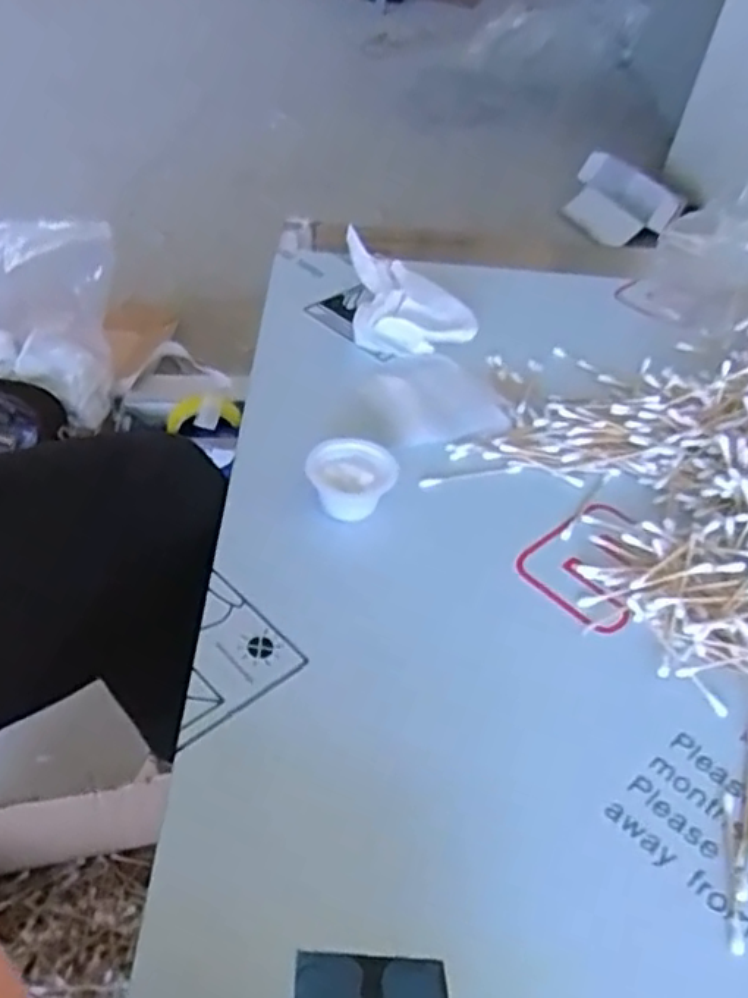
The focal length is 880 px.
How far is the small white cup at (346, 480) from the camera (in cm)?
53.9
